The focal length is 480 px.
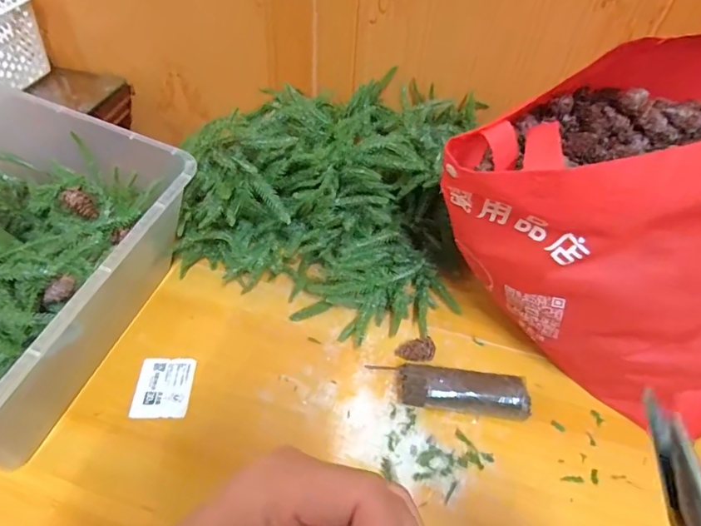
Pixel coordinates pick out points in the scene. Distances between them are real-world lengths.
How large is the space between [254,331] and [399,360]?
14.8 cm

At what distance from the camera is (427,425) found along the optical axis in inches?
16.72

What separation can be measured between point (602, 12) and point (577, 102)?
4.26 inches

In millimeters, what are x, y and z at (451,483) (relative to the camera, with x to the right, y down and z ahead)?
(82, 179, 389)

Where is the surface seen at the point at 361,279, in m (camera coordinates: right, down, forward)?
(0.010, 0.016, 0.477)

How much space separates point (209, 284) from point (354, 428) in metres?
0.226

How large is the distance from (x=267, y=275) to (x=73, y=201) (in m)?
0.207

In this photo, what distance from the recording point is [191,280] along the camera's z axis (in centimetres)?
52.0

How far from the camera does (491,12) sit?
0.561m

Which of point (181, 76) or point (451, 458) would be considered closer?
point (451, 458)

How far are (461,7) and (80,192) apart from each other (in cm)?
47.6

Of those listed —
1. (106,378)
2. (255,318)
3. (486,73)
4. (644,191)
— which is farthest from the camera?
(486,73)

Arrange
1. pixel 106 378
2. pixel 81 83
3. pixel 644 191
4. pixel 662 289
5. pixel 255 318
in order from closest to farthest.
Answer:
pixel 644 191 → pixel 662 289 → pixel 106 378 → pixel 255 318 → pixel 81 83

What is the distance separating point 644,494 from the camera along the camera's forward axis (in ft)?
1.313

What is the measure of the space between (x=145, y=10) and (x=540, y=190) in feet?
2.413

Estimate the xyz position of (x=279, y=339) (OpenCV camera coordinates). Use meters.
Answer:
(-0.071, 0.077, 0.473)

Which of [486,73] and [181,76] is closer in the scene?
[486,73]

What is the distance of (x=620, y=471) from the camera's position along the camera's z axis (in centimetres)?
41.3

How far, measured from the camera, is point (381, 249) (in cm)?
49.9

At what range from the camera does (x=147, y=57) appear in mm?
810

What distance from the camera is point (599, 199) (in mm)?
328

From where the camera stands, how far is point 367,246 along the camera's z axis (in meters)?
0.485
